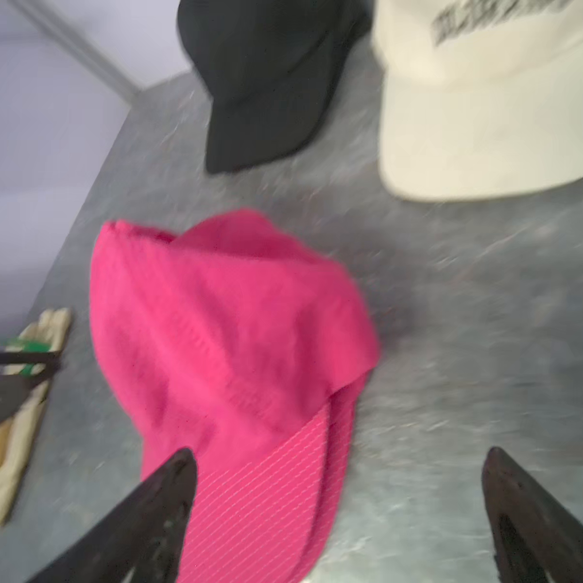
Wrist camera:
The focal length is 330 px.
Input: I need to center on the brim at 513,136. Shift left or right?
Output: It's right for the brim at 513,136.
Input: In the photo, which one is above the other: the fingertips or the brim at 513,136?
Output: In the photo, the brim at 513,136 is above the fingertips.
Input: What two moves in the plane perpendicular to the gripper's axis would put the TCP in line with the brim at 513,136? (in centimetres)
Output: Move the gripper 11.3 centimetres to the right and 7.3 centimetres up.
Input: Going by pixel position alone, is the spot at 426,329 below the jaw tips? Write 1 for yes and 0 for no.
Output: 0.
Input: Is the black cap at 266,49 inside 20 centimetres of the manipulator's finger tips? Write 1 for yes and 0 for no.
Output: 0
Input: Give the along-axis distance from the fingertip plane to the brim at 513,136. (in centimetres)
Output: Estimated 16.7 centimetres.
